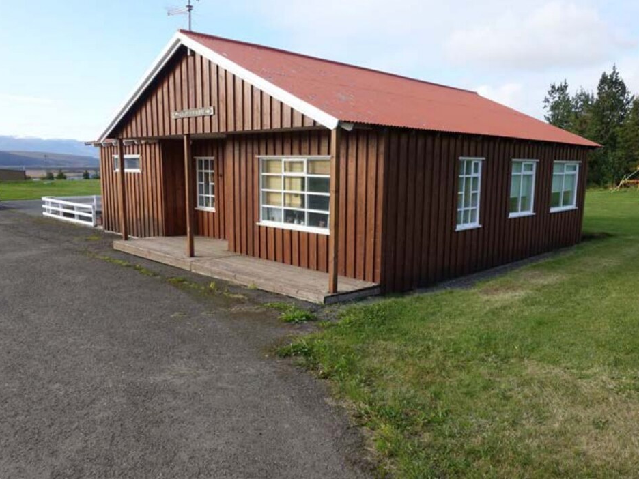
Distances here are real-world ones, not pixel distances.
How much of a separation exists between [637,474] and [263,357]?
361 centimetres

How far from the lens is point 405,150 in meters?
8.55

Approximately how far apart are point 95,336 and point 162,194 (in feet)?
26.8

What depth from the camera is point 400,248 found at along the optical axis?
8.82 meters

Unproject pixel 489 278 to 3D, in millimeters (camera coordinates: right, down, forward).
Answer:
(3252, 752, 9998)

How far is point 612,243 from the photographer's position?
46.2 feet

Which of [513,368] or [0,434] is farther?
[513,368]

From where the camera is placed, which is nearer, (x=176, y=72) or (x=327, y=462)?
(x=327, y=462)

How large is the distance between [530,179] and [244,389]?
32.7 ft

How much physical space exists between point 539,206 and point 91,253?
1095 cm

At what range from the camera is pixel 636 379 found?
16.6ft

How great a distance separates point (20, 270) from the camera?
1031 cm

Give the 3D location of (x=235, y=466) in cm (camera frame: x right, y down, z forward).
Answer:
(-60, 162, 373)

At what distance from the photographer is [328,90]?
374 inches

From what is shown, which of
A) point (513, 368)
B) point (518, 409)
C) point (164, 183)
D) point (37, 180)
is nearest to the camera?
point (518, 409)

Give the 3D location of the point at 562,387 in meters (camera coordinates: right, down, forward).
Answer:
(2.30, 1.40, 4.93)

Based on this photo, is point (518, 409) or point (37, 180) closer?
point (518, 409)

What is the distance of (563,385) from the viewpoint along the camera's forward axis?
4.98 metres

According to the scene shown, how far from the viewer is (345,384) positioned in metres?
5.03

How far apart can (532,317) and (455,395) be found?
9.44 ft

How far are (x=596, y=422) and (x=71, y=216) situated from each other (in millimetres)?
20590

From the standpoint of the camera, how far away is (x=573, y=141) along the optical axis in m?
14.0

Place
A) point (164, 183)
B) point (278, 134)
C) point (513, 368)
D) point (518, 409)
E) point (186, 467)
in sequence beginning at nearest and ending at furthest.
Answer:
1. point (186, 467)
2. point (518, 409)
3. point (513, 368)
4. point (278, 134)
5. point (164, 183)
